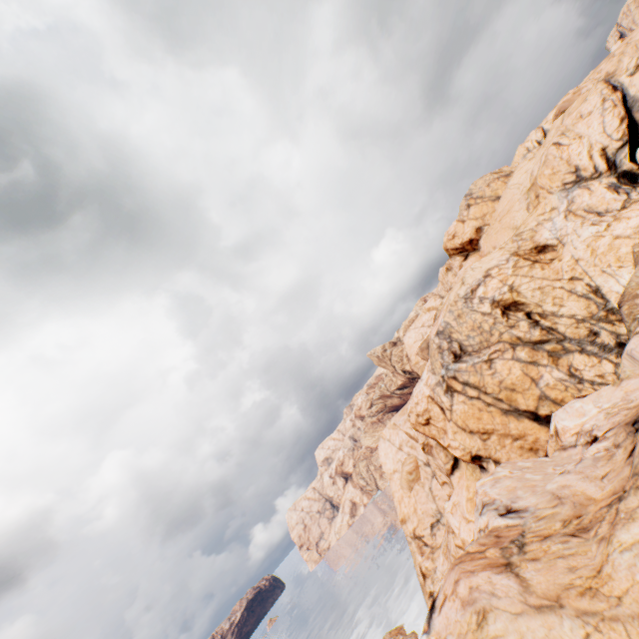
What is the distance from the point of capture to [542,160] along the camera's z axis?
99.2ft

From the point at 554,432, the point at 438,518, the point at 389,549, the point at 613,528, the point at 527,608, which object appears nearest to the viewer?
the point at 527,608

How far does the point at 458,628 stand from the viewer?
10.0 meters

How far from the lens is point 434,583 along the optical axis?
1738 inches

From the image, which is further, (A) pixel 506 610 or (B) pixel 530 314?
(B) pixel 530 314

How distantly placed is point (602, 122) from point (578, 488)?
2940 cm

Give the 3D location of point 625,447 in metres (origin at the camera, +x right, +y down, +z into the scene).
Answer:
(12.17, 5.10, 12.70)

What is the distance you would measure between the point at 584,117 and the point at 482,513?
32216 millimetres

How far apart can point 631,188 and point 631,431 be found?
2261 centimetres

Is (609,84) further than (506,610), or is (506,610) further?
(609,84)

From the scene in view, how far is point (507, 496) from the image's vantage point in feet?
50.0

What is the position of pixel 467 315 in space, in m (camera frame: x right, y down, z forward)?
(13.69, -0.41, 29.50)

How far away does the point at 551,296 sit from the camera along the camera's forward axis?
26.3m

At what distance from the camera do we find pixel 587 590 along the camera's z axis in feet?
28.9

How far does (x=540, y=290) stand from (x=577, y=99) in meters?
18.5

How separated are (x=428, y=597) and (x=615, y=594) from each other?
157 ft

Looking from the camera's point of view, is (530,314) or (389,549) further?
(389,549)

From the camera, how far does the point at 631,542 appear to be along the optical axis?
9.01 metres

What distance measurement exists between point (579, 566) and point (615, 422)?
8.41 m

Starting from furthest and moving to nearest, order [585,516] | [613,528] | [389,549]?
[389,549], [585,516], [613,528]

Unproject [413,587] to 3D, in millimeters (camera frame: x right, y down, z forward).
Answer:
(15707, 44628, 53188)

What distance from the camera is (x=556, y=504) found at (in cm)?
1286

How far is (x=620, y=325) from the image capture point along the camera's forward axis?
78.1ft
